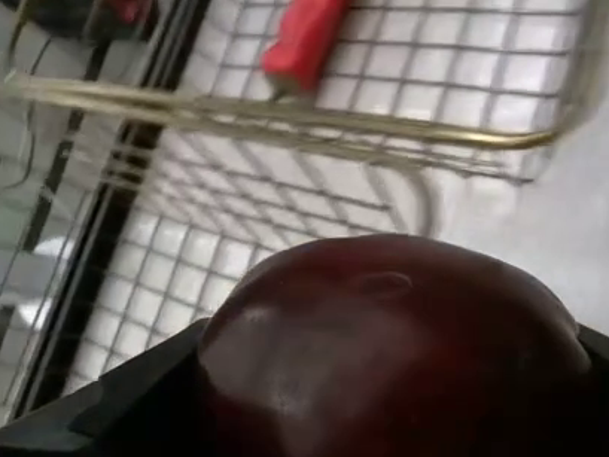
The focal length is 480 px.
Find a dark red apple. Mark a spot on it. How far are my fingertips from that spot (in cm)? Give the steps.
Where the fingertips would meet: pixel (386, 345), depth ≈ 11.0 cm
Dark red apple: pixel (398, 389), depth ≈ 7.0 cm
Ahead = object depth - fingertip depth = 7.0 - 11.0 = -4.0 cm
Right of the fingertips ≈ -0.2 cm
Down from the fingertips ≈ -0.1 cm
Distance = √(ahead² + right² + down²) = √((-4.0)² + (-0.2)² + (-0.1)²) = 4.0 cm
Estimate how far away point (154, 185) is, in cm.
35.2
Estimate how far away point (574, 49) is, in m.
0.260
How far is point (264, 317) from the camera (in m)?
0.078
